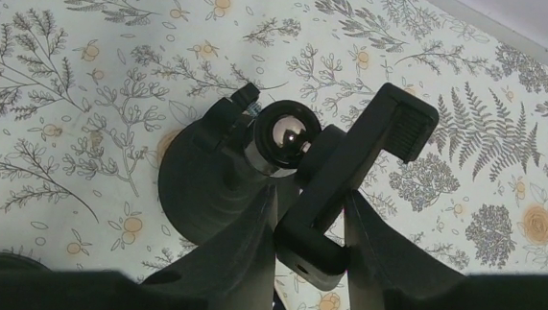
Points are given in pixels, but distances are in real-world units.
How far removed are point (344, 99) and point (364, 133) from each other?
0.244m

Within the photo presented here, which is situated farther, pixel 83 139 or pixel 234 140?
pixel 83 139

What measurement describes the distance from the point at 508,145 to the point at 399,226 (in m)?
0.155

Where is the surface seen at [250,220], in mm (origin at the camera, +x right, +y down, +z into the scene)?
(-6, 17, 113)

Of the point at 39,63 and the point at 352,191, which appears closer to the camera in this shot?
the point at 352,191

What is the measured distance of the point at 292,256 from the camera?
0.125 meters

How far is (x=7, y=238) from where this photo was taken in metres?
0.312

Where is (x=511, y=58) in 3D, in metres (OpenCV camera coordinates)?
(0.263, -0.107, 0.427)

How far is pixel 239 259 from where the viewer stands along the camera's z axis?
0.086 m

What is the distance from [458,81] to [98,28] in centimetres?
33.9

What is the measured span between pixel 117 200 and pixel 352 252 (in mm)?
277

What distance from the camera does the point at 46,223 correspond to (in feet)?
1.044

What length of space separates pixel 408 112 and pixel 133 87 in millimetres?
256

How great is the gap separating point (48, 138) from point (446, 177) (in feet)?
1.128

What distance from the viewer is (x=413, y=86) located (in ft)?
1.299

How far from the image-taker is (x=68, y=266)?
12.46 inches

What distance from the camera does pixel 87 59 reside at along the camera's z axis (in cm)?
34.1

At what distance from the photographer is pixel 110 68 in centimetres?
34.3

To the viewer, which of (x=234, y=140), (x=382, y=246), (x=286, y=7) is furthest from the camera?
(x=286, y=7)

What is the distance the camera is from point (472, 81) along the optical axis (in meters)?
0.411

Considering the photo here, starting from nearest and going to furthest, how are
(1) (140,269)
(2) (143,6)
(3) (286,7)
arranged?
(1) (140,269) < (2) (143,6) < (3) (286,7)

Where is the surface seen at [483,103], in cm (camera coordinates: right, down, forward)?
(22.0, -5.4, 41.0)

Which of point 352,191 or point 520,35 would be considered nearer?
point 352,191
